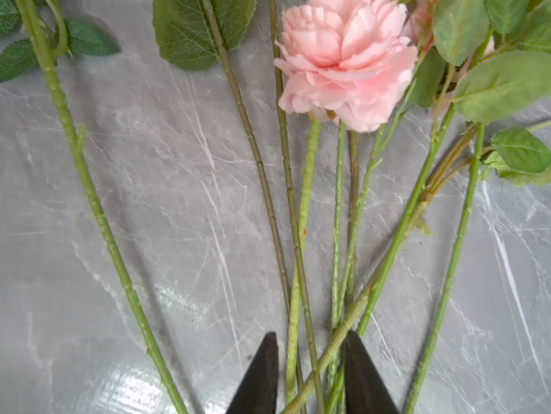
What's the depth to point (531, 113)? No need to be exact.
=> 0.21 meters
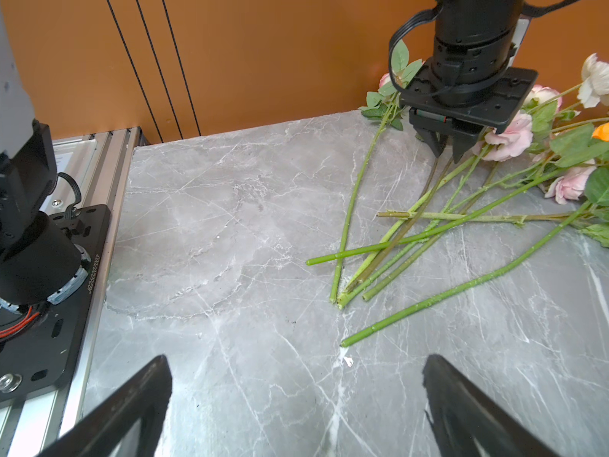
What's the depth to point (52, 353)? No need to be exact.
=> 0.20 meters
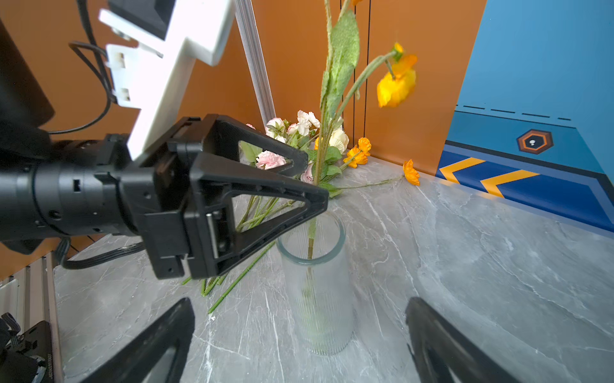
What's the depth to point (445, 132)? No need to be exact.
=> 0.48 meters
